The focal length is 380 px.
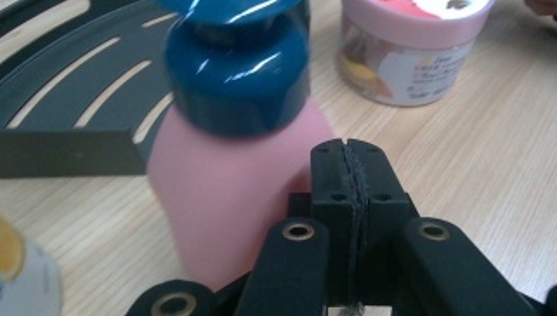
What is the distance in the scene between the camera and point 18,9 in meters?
0.265

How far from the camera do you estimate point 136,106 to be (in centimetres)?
26.1

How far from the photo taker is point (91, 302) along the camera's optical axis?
0.185 meters

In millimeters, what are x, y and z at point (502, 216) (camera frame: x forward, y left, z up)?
(209, -130, -34)

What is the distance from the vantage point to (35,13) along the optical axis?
0.278m

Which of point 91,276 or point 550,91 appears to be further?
point 550,91

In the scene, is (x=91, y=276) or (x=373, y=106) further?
(x=373, y=106)

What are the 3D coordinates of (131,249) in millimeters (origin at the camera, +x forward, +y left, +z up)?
(201, 76, -47)

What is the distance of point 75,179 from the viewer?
229 millimetres

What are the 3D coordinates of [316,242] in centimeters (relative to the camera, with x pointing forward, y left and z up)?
(7.0, -0.7, -1.6)

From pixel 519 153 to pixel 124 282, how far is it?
0.248 meters

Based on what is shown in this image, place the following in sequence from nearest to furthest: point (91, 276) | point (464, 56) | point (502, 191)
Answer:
1. point (91, 276)
2. point (502, 191)
3. point (464, 56)

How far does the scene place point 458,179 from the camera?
0.224m

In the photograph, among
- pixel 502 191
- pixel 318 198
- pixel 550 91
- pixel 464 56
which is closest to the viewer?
pixel 318 198

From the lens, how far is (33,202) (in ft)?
0.720

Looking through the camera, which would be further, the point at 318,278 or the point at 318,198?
the point at 318,198

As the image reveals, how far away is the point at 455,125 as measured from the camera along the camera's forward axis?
251mm

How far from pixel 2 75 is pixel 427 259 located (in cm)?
30.8

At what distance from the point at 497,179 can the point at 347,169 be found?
0.175 metres

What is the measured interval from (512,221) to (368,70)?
0.421ft

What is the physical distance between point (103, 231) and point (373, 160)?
0.165 m

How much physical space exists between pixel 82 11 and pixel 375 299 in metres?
0.350

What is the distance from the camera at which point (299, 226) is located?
75mm
